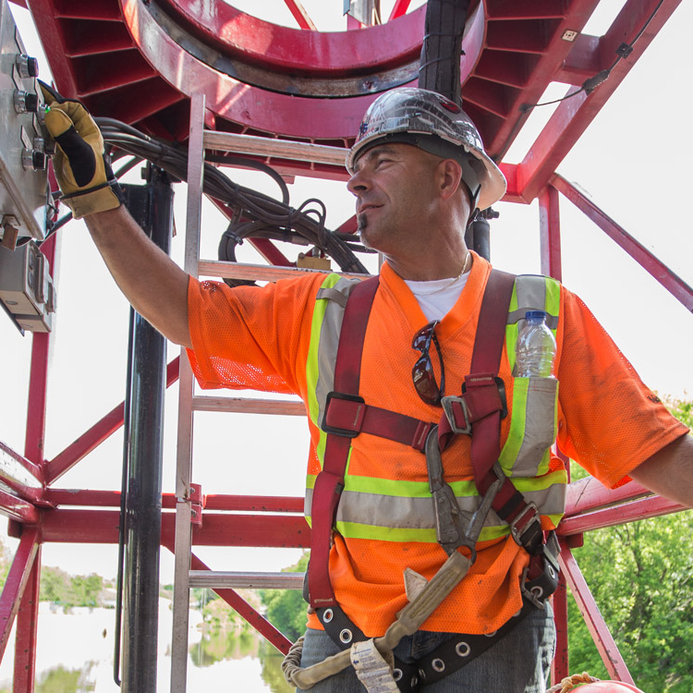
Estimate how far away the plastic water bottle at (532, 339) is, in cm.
215.6
